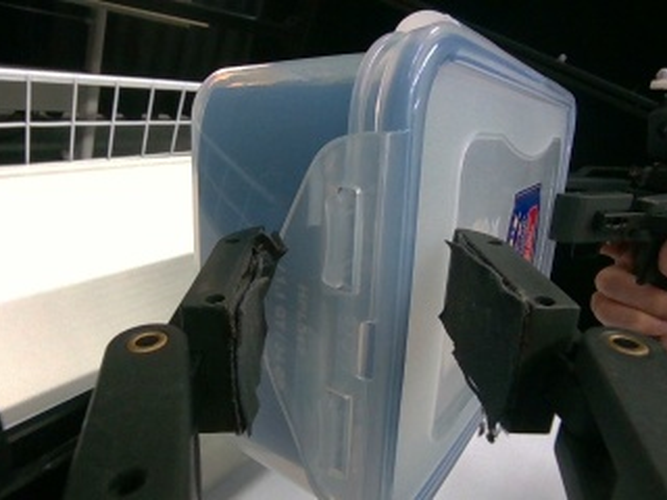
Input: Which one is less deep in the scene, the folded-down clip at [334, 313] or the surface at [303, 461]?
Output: the folded-down clip at [334, 313]
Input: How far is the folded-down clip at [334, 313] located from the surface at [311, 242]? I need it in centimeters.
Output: 1.7 centimeters
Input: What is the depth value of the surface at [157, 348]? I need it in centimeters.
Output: 6.6 centimeters
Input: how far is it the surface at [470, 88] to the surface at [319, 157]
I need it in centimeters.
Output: 4.7 centimeters
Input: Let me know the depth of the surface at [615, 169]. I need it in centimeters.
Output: 29.4 centimeters
